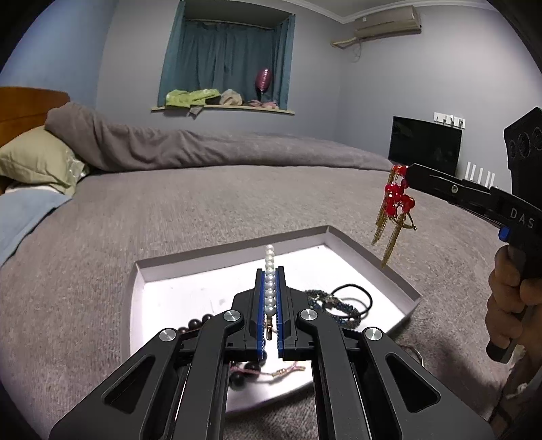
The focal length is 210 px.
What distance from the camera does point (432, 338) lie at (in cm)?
16.0

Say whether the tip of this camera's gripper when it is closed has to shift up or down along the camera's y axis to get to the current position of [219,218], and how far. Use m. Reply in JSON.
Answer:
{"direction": "up", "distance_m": 0.044}

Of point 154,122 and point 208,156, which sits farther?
point 154,122

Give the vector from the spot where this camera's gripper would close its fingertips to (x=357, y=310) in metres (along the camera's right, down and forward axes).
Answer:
(0.098, 0.064, 0.076)

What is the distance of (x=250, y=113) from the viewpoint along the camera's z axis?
210.7 centimetres

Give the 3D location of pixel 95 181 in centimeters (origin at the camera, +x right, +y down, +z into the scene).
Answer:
(-65.9, -15.7, 56.5)

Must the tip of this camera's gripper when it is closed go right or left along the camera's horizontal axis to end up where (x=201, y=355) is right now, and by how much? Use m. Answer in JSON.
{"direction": "left", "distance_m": 0.023}

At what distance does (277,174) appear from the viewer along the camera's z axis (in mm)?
742

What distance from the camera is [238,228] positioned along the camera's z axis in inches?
14.48

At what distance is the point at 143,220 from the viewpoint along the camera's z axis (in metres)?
0.367

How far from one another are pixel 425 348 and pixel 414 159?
1823 millimetres

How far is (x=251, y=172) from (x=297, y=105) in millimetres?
1990

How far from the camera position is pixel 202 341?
0.208 feet

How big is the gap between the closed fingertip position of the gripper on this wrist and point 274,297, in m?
0.031

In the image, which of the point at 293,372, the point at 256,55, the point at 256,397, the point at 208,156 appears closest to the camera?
the point at 256,397

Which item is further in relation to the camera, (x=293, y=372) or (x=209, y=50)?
(x=209, y=50)

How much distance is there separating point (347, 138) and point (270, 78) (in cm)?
130.8

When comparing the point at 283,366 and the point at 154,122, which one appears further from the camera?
the point at 154,122

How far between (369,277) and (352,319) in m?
0.080

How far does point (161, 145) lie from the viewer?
72.3 centimetres

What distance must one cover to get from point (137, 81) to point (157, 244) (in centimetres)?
220.1

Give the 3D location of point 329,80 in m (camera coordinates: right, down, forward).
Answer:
(0.765, -1.864, 2.185)

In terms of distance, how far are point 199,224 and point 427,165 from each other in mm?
1792

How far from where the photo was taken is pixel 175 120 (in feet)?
5.976

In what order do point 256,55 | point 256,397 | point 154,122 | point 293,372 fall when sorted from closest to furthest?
point 256,397 → point 293,372 → point 154,122 → point 256,55

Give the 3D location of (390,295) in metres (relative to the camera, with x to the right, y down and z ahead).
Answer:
(0.153, 0.093, 0.224)

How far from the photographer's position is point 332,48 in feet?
6.439
